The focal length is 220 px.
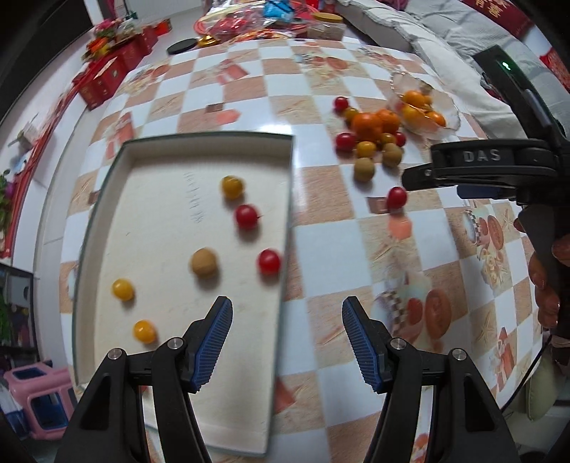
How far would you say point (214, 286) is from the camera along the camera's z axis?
0.602 feet

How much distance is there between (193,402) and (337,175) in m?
0.273

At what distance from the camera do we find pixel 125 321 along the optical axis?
6.58 inches

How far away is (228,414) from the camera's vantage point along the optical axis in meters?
0.152

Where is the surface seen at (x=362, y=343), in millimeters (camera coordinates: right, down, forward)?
(32, 42, 82)

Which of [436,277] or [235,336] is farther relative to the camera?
[436,277]

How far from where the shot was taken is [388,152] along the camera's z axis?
215 mm

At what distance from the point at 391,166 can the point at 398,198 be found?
0.049 metres

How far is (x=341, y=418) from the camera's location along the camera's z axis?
0.508 ft

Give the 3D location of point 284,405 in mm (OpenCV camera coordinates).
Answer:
(-2, 146, 159)

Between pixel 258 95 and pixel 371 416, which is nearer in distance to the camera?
pixel 371 416

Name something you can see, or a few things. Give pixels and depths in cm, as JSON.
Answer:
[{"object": "tray", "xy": [106, 199], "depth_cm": 18.4}]

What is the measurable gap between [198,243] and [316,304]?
120 millimetres

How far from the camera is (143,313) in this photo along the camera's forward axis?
0.561 ft

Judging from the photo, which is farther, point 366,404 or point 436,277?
point 436,277

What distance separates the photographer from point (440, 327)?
0.181 metres

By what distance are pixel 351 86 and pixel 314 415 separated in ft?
1.434

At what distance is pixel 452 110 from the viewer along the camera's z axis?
0.228m
